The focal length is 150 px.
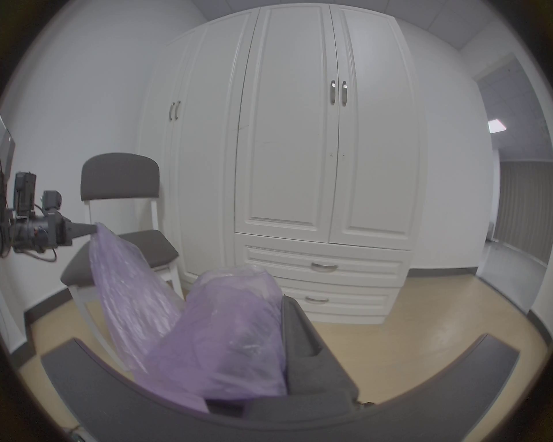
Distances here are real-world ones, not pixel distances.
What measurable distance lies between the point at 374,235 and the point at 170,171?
1.00m

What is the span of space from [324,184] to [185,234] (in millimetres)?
711

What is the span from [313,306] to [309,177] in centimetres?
58.3

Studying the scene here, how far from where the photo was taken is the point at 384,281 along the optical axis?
0.54 meters

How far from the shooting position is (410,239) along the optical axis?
19.46 inches

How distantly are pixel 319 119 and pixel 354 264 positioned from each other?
1.913ft

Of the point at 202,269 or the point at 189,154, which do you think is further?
the point at 202,269

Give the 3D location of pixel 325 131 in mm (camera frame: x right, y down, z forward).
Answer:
(182, -335, 489)

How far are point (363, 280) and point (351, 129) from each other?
0.61m

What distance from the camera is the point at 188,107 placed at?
564mm

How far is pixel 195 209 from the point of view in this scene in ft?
2.18

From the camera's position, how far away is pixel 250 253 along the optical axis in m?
0.65

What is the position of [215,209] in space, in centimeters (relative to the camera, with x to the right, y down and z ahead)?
(-27.5, -5.3, 64.1)

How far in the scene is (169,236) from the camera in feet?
2.43

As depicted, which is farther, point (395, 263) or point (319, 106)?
point (395, 263)

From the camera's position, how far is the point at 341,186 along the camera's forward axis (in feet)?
1.71

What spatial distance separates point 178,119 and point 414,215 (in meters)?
1.18

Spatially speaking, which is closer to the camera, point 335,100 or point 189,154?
point 335,100

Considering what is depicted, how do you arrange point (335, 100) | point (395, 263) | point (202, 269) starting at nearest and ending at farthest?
point (335, 100)
point (395, 263)
point (202, 269)

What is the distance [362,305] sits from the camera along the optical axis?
0.59 metres

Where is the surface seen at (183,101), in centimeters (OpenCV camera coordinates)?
(-48.4, -62.3, 56.2)

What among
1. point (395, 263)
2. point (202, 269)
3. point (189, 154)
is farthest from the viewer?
point (202, 269)

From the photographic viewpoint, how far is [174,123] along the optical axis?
0.59 metres
